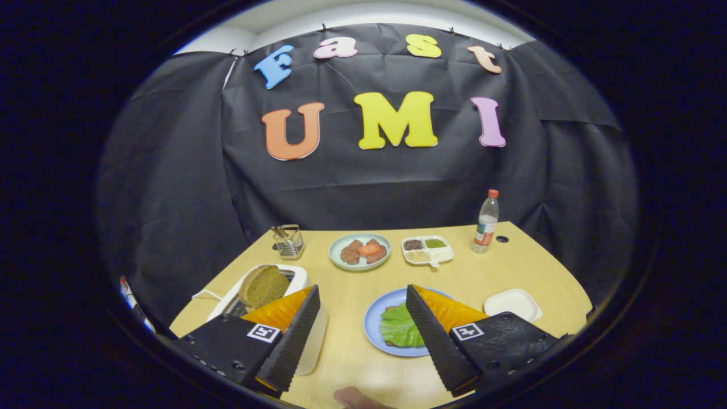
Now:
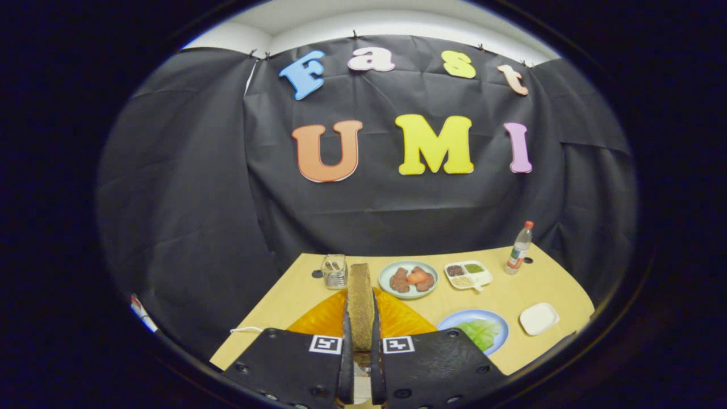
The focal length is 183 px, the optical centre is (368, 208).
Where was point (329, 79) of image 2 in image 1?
[296, 69]
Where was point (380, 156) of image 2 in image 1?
[341, 133]
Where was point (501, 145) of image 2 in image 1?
[468, 119]
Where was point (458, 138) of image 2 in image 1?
[419, 112]
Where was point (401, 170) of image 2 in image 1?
[361, 145]
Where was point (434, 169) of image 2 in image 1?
[395, 143]
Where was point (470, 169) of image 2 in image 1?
[434, 142]
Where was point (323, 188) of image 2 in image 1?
[288, 166]
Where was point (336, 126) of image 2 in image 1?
[300, 109]
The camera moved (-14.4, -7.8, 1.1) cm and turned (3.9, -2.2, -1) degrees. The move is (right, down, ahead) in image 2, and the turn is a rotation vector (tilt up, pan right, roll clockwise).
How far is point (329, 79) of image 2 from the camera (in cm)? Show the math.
Same point in image 1: (296, 69)
Lens distortion: too large to triangulate
Depth: about 66.5 cm
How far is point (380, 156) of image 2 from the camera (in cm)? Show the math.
Same point in image 1: (341, 133)
Lens distortion: too large to triangulate
Depth: about 77.1 cm
